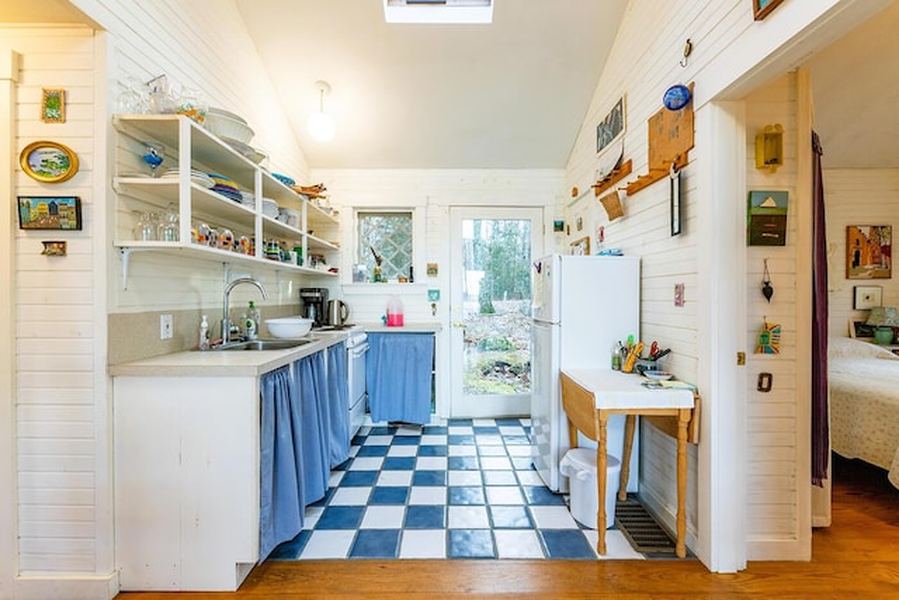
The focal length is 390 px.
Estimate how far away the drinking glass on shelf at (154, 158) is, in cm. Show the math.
Edge pixels: (153, 144), (153, 176)
Real size ≈ 14.3 cm
Size in pixels = 176 − 144 = 32 px
Depth = focal length × real size / size in pixels = 390 × 14.3 / 32 = 174.3 cm
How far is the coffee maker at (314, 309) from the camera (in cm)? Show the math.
Edge pixels: (314, 287), (314, 327)
Real size ≈ 36.6 cm
Size in pixels = 327 − 287 = 40 px
Depth = focal length × real size / size in pixels = 390 × 36.6 / 40 = 356.9 cm
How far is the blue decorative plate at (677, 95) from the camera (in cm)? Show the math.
Edge pixels: (662, 97), (692, 97)
Real size ≈ 13.7 cm
Size in pixels = 692 − 662 = 30 px
Depth = focal length × real size / size in pixels = 390 × 13.7 / 30 = 178.1 cm
